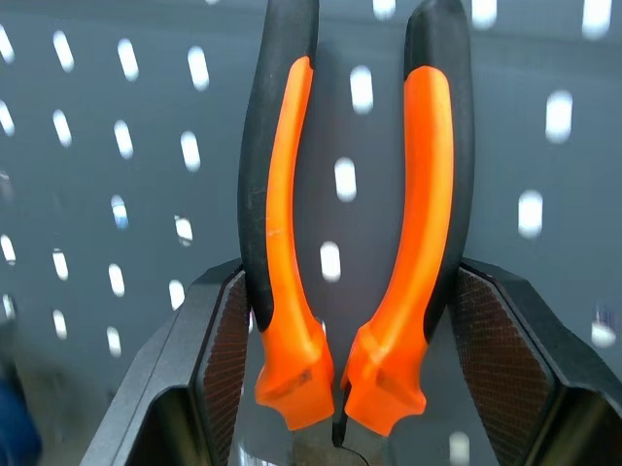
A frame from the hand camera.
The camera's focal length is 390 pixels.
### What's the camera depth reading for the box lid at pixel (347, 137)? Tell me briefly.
This photo doesn't show any box lid.

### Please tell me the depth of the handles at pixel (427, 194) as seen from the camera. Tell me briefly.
Around 8.1 centimetres.

